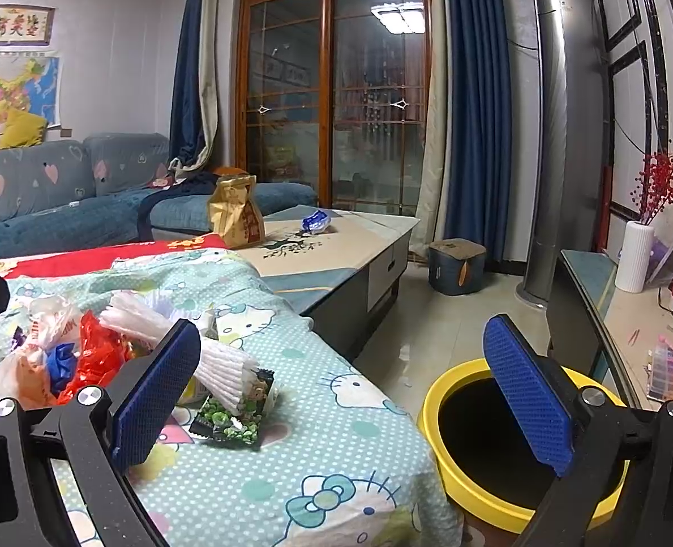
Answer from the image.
How far is the point at 154,105 from where the picture was taken?
~9.7ft
I'd like the distance from the camera to the point at 343,513.
~0.6ft
Is the distance from the camera to the point at 262,255 smaller than the distance from the camera to the point at 182,35?
yes
Ranking the point at 603,89 and the point at 288,324 by distance from the camera, which comes out farther?
the point at 603,89
depth of the point at 96,81
~7.5ft
How far are the point at 603,89 and the point at 343,513 from each other?
~6.7ft
